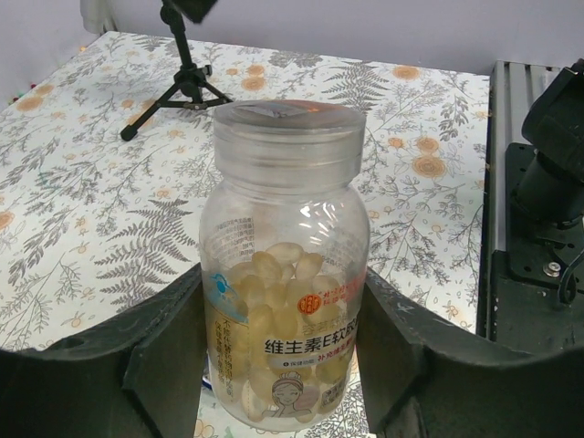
Could you estimate how far pixel (277, 299) is from the camera? Reply in plain English.
Answer:
I'd estimate 10.0 cm.
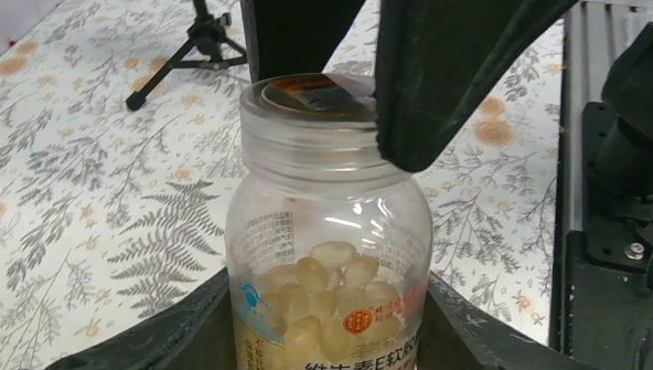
Could you estimate how far pixel (170, 230) is from the camera? Reply in plain English.
Answer:
I'd estimate 43.9 cm.
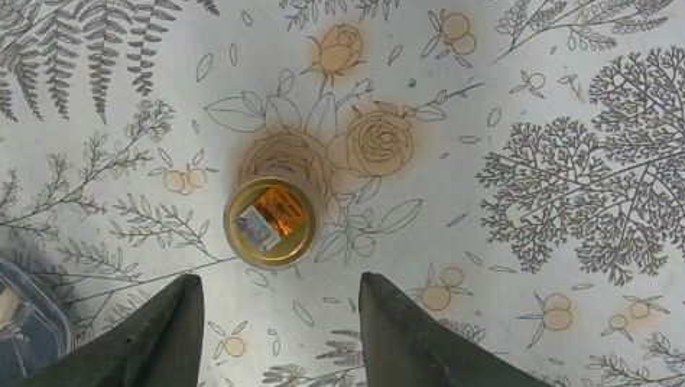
Could you estimate how far pixel (500, 367) is from the camera? Reply in plain English.
Answer:
I'd estimate 9.2 cm.
